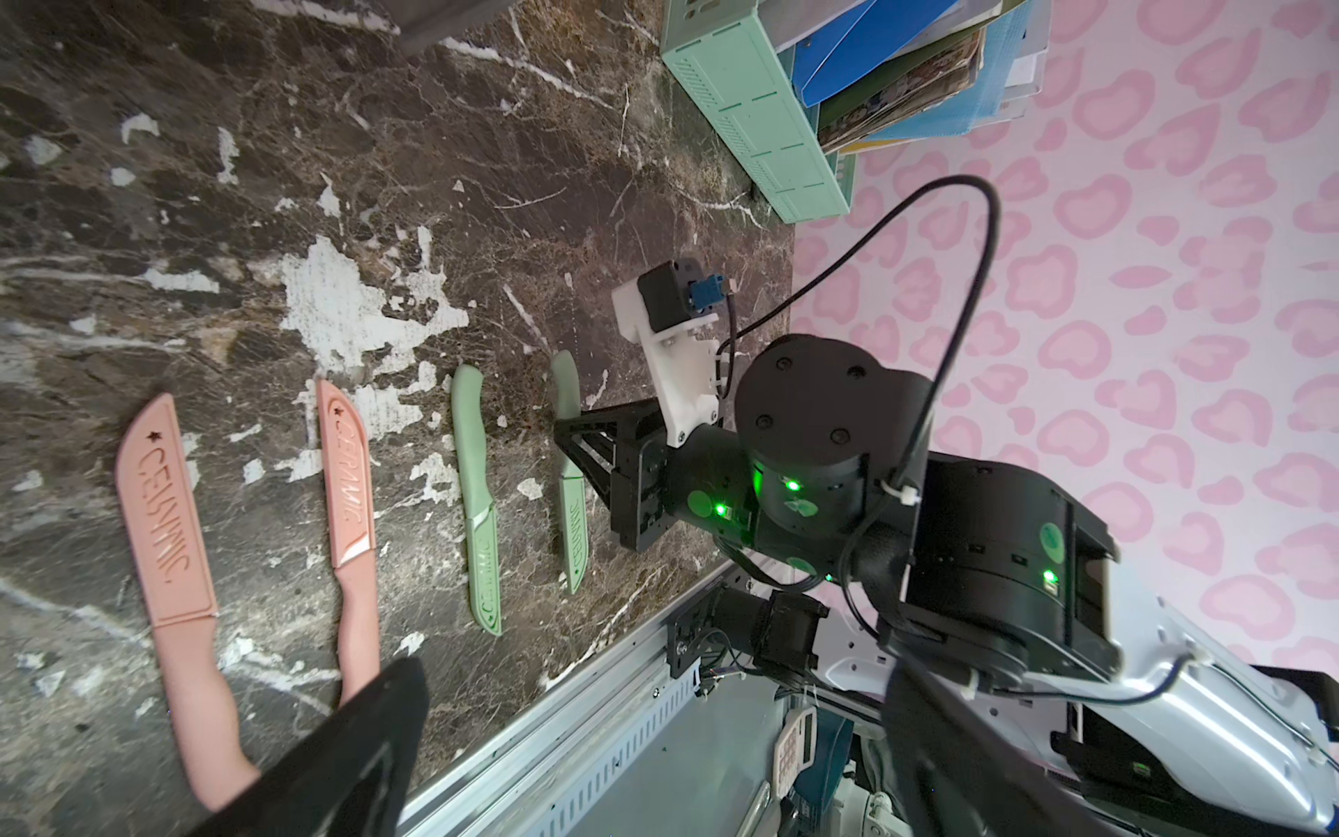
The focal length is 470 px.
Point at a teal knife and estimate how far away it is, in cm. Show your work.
Position in the image: (467, 388)
Endpoints: (464, 364), (490, 632)
Span in the image = sqrt((490 - 464)^2 + (632 - 364)^2) = 269 px
True span: about 16.6 cm
Distance = focal length * true span / span in the image = 470 * 16.6 / 269 = 29.0 cm
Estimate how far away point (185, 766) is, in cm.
19.6
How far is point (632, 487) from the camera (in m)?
0.250
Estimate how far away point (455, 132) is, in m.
0.266
